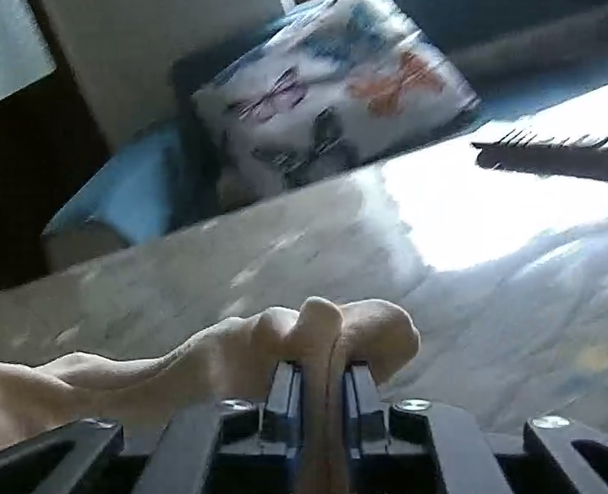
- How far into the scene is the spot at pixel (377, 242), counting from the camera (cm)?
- 46.0 centimeters
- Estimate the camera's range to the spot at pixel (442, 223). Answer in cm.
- 44.5 centimeters
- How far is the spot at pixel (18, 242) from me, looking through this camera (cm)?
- 263.5 centimeters
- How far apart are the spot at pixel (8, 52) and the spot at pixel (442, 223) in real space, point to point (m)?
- 2.583 meters
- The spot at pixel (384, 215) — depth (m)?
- 0.494 meters
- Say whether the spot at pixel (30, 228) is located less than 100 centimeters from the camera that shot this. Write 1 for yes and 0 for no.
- 0
